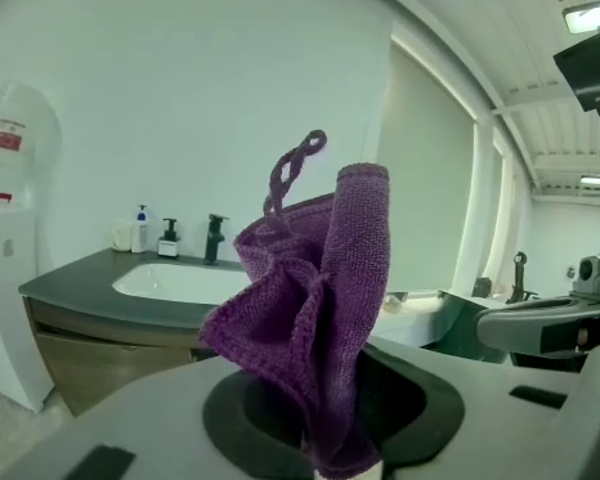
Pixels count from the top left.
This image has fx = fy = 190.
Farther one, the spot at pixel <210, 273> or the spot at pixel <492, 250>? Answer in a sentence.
Seen from the camera, of the spot at pixel <210, 273> and the spot at pixel <492, 250> the further one is the spot at pixel <492, 250>.
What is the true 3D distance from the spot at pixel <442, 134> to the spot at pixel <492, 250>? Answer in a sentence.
The Euclidean distance from the spot at pixel <442, 134> to the spot at pixel <492, 250> measures 2.18 m.
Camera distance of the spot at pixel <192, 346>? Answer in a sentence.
Relative to the camera, the spot at pixel <192, 346> sits at a depth of 0.34 m.
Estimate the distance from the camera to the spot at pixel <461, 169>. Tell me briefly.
The spot at pixel <461, 169> sits 1.56 m from the camera.
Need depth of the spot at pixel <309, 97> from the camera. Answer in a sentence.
From where the picture was taken, the spot at pixel <309, 97> is about 0.80 m away.
